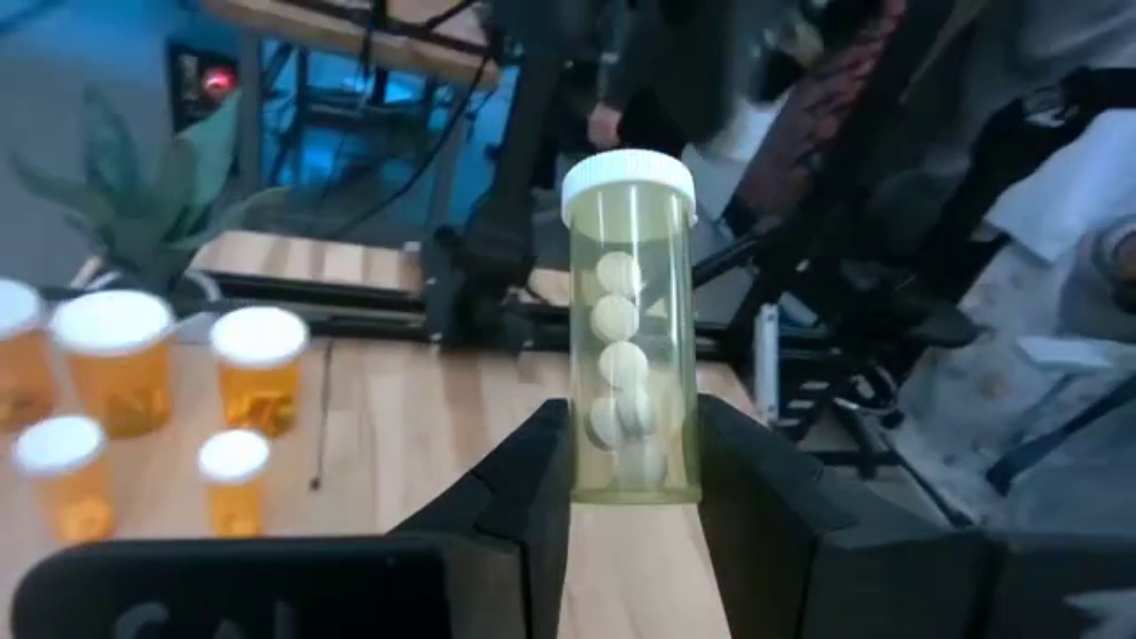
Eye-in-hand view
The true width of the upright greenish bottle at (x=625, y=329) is 2.2 cm.
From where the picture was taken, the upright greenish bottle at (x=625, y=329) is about 10.0 cm away.
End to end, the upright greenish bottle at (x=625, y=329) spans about 6.2 cm.
